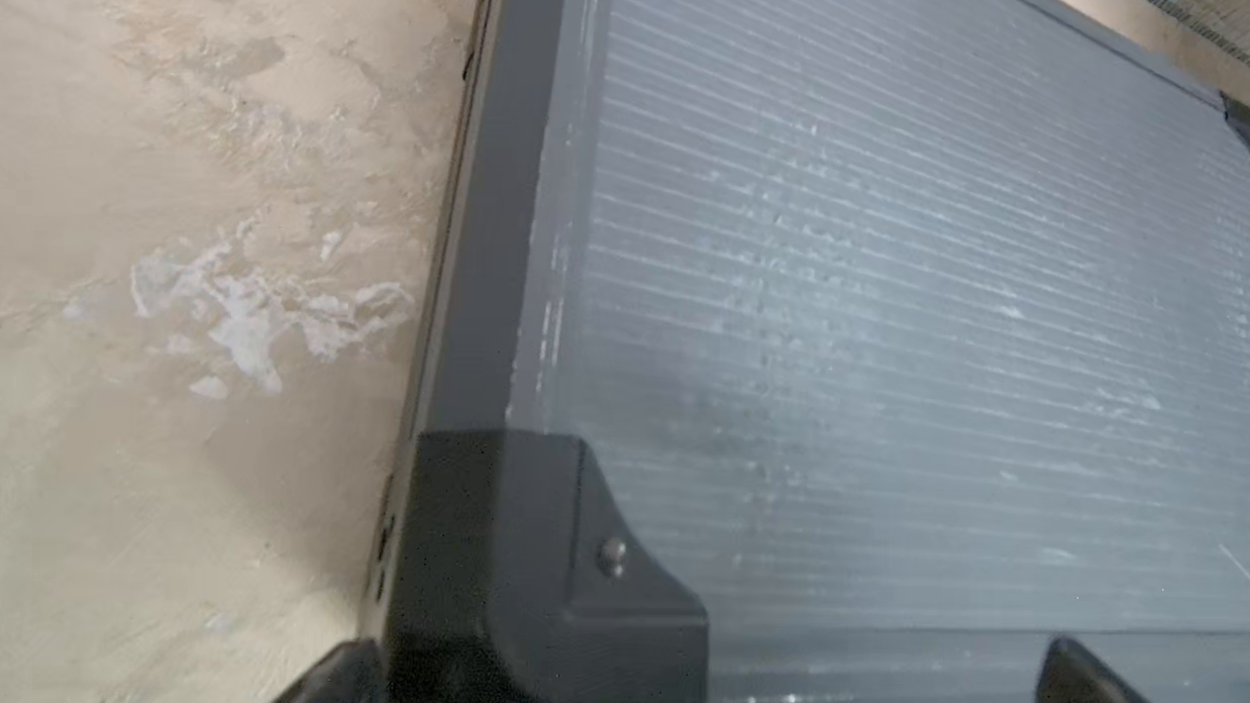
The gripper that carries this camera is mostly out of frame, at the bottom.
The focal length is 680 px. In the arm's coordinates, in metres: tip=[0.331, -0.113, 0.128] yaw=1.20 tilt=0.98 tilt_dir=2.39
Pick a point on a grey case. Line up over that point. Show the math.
Grey case: pixel (880, 380)
Going straight down, the gripper lands at: (673, 661)
Offset right in the image ≈ 0.049 m
Offset up in the image ≈ 0.049 m
Image right, in the arm's axes = (cos(yaw), sin(yaw)) = (cos(1.20), sin(1.20)) = (0.362, 0.932)
Image up, in the arm's axes = (-sin(yaw), cos(yaw)) = (-0.932, 0.362)
Move = offset right * image right + offset up * image up = 0.049 * (0.362, 0.932) + 0.049 * (-0.932, 0.362) = (-0.028, 0.063) m
Goal = tip + move = (0.331, -0.113) + (-0.028, 0.063) = (0.303, -0.050) m
Distance to move = sqrt((-0.028)^2 + 0.063^2) = 0.069 m
Lined up before the move (within 0.02 m)? 0.069 >= 0.02, so no
